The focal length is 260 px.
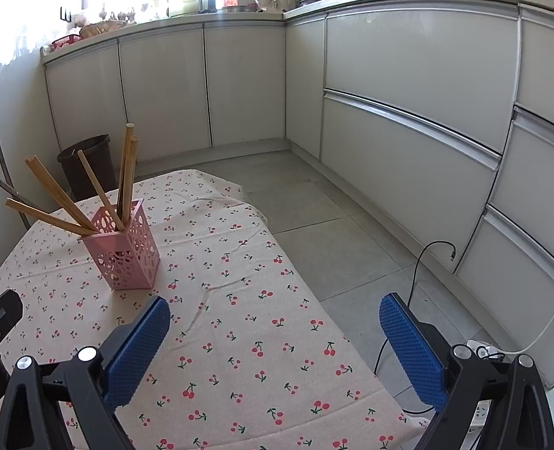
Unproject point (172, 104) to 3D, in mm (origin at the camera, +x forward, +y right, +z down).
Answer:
(1076, -493, -571)

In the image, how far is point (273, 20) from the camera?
3.238 ft

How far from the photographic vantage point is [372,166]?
79.6 cm

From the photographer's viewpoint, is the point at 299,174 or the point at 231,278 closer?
the point at 231,278

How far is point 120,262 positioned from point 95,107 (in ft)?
3.563

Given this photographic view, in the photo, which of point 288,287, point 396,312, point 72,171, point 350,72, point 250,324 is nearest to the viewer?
point 396,312

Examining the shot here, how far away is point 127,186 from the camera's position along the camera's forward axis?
0.230m

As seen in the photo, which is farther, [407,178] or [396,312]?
[407,178]

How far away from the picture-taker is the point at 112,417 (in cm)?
4.0

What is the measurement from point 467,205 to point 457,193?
0.039 m

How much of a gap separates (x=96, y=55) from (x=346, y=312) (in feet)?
4.586

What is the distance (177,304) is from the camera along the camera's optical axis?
30.3cm

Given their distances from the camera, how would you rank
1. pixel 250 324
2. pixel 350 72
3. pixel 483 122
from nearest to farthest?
pixel 250 324
pixel 483 122
pixel 350 72

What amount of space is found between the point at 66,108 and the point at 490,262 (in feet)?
5.426

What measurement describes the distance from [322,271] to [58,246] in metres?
0.646

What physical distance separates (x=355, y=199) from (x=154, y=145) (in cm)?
97.3

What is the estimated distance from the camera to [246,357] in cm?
24.9

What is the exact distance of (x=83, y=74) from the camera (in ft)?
2.627

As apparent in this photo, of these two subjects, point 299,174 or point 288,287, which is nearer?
point 288,287

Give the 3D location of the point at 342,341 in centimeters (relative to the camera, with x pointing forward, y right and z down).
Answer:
(26.2, 7.2, 12.8)

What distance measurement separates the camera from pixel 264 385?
22.3cm

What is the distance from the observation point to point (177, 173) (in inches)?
23.81

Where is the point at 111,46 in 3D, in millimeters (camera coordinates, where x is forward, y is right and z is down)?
(792, -739, -800)
